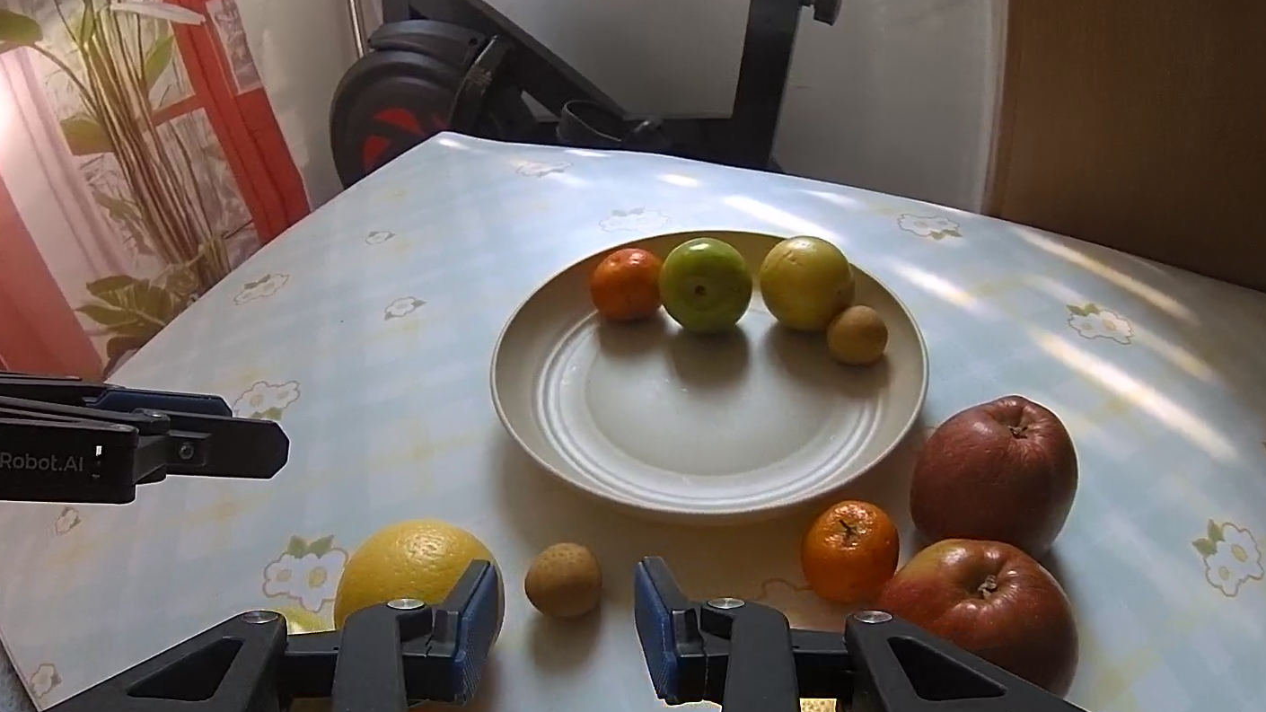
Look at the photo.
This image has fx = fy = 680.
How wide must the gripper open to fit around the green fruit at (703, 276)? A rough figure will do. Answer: The span of the green fruit at (703, 276) from edge to edge is 0.04m.
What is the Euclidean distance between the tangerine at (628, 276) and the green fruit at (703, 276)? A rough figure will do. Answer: The 3D distance between the tangerine at (628, 276) and the green fruit at (703, 276) comes to 0.04m.
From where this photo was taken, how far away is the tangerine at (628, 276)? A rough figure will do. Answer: The camera is separated from the tangerine at (628, 276) by 0.33m.
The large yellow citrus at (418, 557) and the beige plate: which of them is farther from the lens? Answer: Of the large yellow citrus at (418, 557) and the beige plate, the one with the larger depth is the beige plate.
